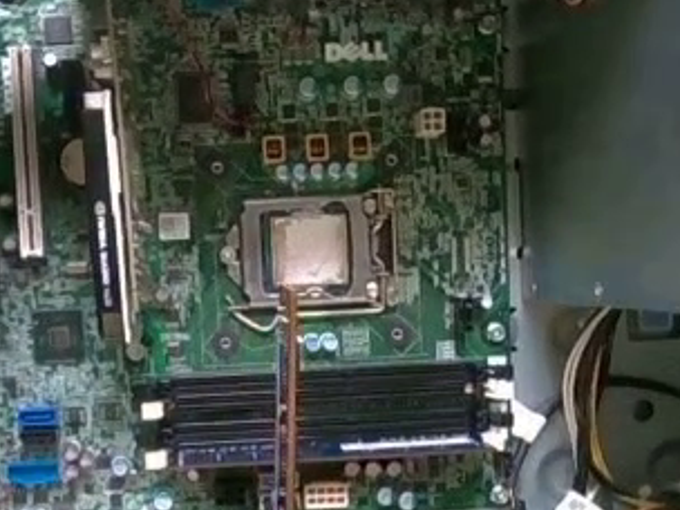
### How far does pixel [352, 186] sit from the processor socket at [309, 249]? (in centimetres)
3.3

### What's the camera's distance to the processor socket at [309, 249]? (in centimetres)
38.3

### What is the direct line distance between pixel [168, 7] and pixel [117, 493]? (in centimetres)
21.1

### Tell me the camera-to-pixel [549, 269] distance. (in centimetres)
38.3

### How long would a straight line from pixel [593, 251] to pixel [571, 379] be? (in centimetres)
8.3

